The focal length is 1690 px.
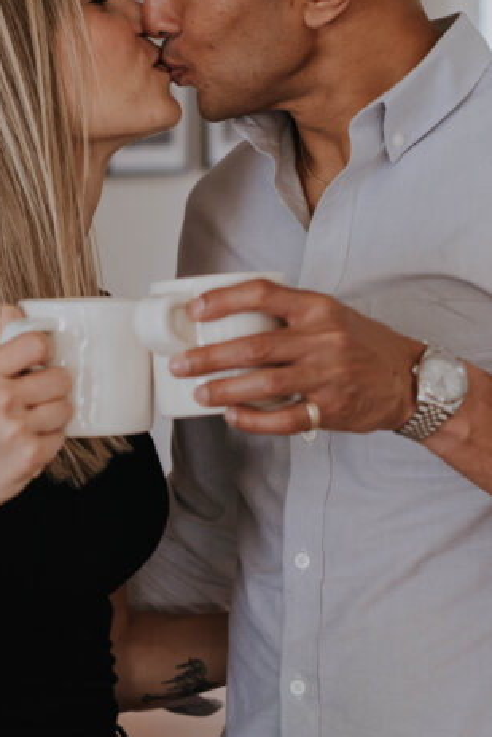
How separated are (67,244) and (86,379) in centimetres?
33

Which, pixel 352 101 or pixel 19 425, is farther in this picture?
pixel 352 101

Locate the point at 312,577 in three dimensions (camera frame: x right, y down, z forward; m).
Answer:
(0.06, 0.18, 1.47)

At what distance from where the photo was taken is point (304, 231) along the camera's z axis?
162cm

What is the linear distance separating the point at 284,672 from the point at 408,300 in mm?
347

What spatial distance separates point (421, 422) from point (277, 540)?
36cm

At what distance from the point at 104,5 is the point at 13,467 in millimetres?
586

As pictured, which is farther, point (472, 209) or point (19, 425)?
point (472, 209)

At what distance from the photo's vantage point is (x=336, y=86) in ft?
5.19

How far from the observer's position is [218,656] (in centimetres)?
176

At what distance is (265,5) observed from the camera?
1.54m

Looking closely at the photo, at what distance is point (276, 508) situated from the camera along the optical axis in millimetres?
1540

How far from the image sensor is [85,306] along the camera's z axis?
3.71ft

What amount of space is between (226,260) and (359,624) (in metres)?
0.41

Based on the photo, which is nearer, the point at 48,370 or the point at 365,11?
the point at 48,370

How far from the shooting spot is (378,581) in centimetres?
146

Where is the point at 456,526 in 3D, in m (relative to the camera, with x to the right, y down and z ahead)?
(0.18, 0.14, 1.46)

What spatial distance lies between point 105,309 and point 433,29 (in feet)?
2.06

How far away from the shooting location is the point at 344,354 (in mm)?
1132

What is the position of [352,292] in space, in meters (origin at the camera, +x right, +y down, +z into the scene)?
(0.10, -0.07, 1.53)

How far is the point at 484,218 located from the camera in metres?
1.48
